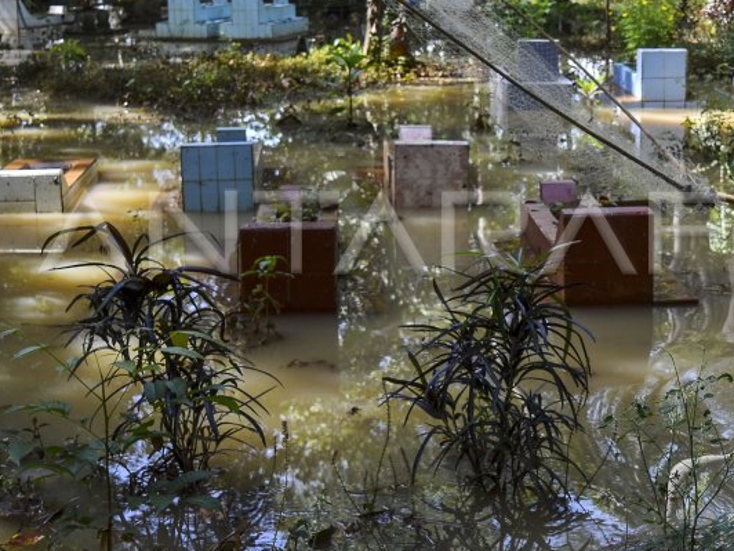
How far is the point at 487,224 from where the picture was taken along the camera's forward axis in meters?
8.88

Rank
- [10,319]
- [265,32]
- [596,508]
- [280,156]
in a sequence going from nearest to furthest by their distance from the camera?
1. [596,508]
2. [10,319]
3. [280,156]
4. [265,32]

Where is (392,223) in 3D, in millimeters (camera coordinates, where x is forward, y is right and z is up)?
(9220, 176, 356)

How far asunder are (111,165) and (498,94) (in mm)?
3977

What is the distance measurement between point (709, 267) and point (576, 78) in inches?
139

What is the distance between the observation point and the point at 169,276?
501cm

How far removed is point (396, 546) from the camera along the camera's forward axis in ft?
14.7

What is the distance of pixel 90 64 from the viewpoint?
57.0 feet

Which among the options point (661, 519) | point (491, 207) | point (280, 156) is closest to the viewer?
point (661, 519)

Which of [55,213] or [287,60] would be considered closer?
[55,213]

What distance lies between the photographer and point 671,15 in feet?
55.1

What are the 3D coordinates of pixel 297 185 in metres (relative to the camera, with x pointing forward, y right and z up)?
(10.35, -0.52, 0.68)

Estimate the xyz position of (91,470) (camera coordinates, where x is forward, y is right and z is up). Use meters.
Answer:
(4.75, -0.92, -0.65)

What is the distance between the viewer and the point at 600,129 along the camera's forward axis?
32.0ft

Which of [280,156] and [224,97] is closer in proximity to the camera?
[280,156]

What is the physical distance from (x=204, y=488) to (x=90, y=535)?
43 centimetres

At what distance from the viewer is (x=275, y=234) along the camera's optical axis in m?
6.95

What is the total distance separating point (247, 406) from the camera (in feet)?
19.3

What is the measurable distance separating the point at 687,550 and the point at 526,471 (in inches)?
43.2

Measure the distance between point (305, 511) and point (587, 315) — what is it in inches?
104

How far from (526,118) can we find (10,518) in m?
8.09

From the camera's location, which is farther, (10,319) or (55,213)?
(55,213)

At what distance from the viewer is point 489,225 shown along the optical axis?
8.83 m
